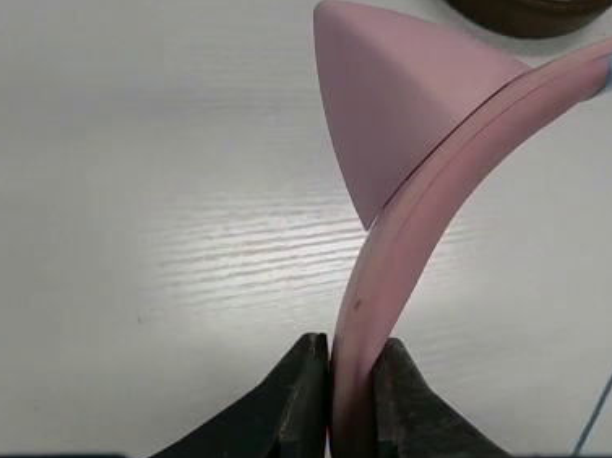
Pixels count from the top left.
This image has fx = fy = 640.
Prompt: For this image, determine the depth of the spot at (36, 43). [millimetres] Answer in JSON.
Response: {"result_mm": 305}

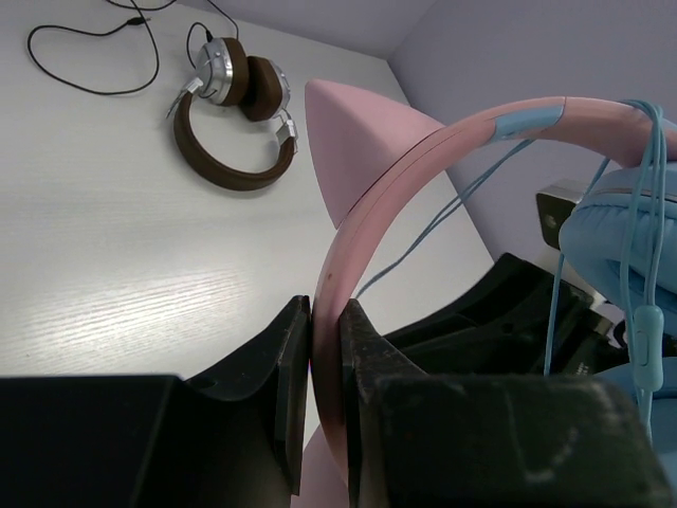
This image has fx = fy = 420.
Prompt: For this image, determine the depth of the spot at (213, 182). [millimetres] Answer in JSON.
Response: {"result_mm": 483}

